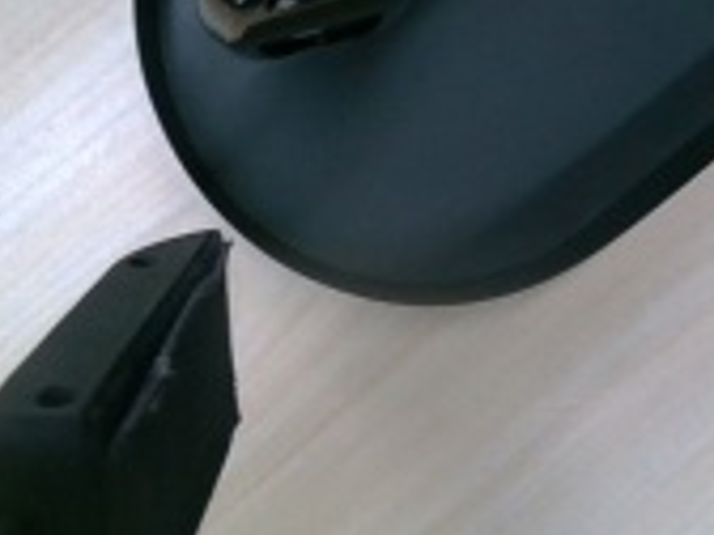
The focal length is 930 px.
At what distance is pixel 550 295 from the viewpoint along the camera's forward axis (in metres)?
0.271

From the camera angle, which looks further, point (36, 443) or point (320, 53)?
point (320, 53)

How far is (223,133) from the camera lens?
26.2cm

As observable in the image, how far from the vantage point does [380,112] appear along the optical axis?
0.861 ft

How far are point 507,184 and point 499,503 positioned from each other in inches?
3.80

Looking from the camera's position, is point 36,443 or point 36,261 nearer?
point 36,443

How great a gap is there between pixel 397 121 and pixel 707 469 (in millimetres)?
143

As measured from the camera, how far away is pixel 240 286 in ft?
0.881

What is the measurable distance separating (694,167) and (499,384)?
8.6 centimetres

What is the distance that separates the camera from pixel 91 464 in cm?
7.0

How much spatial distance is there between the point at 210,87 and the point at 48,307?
7.7cm

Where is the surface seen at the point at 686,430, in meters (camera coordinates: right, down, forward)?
(0.101, 0.050, 0.278)

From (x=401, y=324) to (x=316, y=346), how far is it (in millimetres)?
25

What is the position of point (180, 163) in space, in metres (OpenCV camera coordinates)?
(-0.047, -0.028, 0.253)

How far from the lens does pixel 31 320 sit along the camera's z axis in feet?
0.881

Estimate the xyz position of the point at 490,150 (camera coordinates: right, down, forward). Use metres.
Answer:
(0.039, -0.034, 0.265)

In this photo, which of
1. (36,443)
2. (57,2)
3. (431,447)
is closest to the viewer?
(36,443)

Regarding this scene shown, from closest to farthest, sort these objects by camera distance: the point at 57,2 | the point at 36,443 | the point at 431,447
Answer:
the point at 36,443 → the point at 57,2 → the point at 431,447

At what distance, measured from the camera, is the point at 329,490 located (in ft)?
0.912

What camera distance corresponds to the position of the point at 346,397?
0.274 m

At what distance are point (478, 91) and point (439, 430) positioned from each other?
10.1 cm

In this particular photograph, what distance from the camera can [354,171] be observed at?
0.869ft
